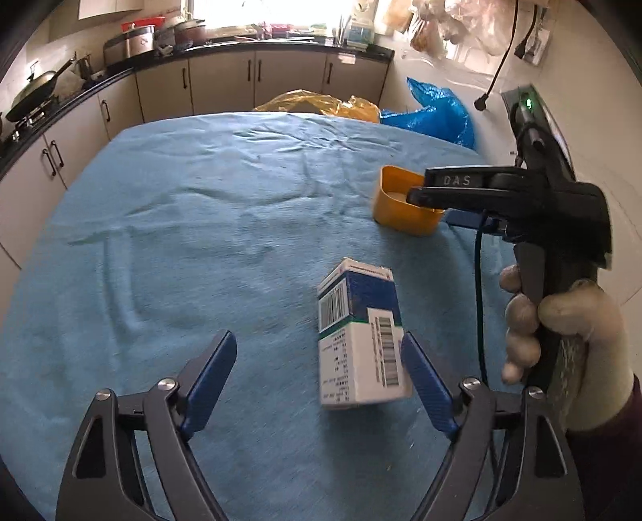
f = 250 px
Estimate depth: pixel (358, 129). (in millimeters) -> Somewhere near 337 mm.
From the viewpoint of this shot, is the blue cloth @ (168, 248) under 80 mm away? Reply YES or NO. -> NO
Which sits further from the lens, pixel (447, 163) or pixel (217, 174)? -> The more distant is pixel (447, 163).
